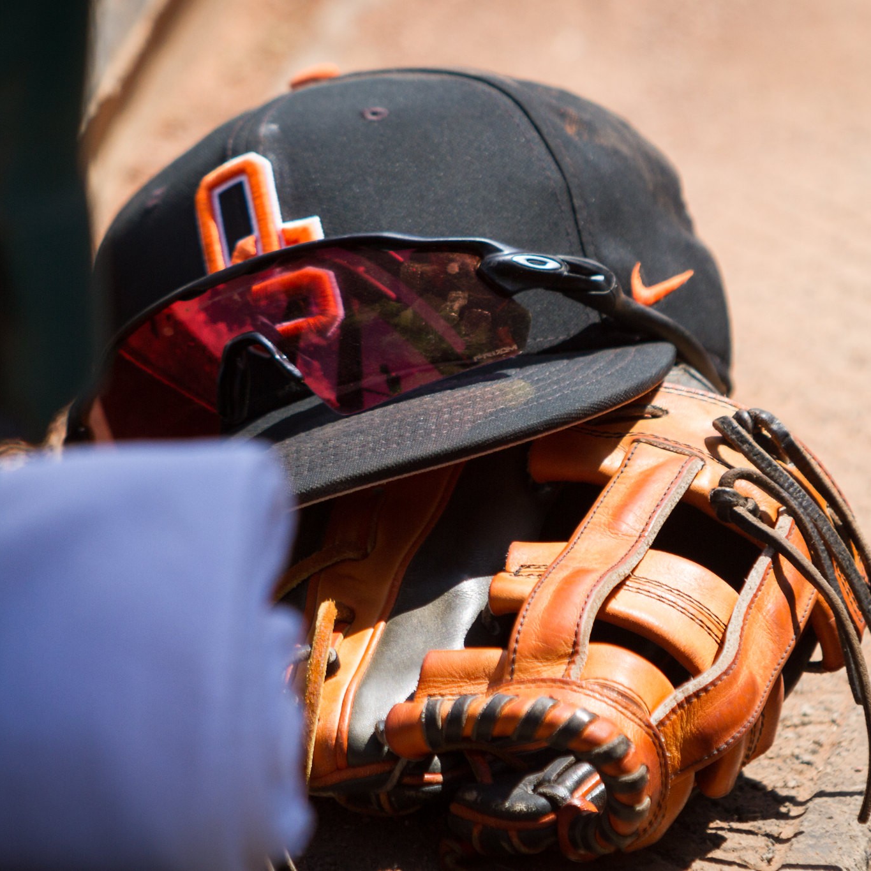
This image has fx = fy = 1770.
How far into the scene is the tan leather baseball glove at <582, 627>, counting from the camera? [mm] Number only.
451
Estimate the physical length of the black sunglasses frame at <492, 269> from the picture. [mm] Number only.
164
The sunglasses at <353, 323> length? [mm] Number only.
165
